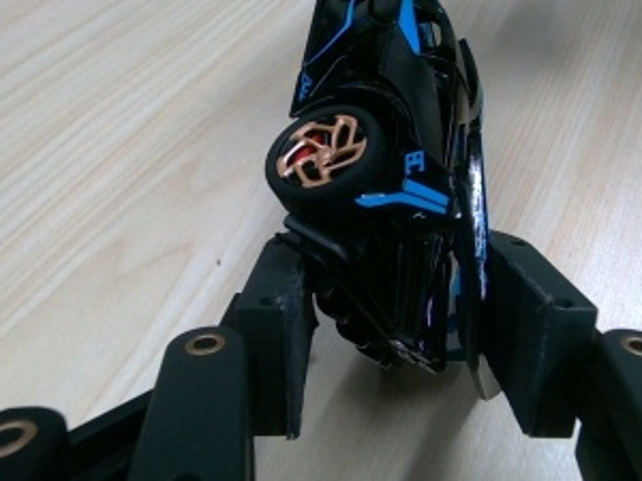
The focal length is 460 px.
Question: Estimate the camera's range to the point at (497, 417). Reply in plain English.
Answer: The depth of the point at (497, 417) is 111 millimeters.

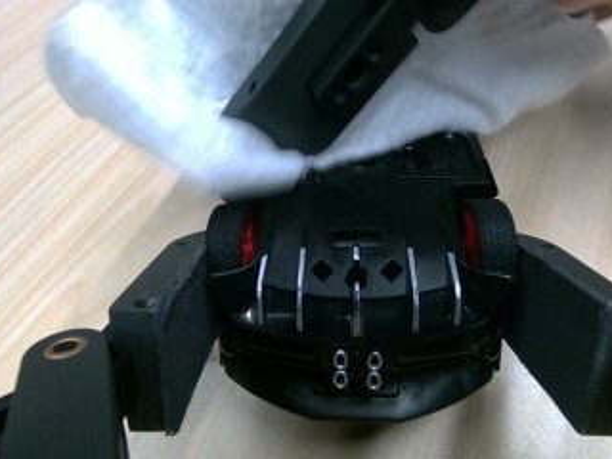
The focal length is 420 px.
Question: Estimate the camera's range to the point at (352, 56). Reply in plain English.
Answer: The depth of the point at (352, 56) is 77 millimeters.

